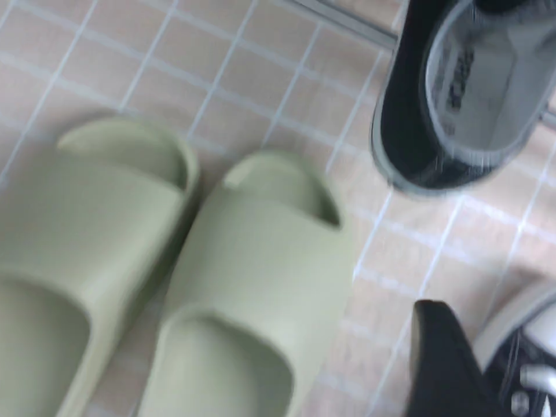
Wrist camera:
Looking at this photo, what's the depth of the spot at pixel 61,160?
Estimated at 311 mm.
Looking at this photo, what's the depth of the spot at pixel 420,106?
Estimated at 230 mm.
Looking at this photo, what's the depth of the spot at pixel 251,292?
Estimated at 275 mm.
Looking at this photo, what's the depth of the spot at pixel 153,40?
Estimated at 367 mm.
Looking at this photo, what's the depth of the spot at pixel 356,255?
Estimated at 358 mm.
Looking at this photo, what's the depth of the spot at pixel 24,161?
Estimated at 359 mm.
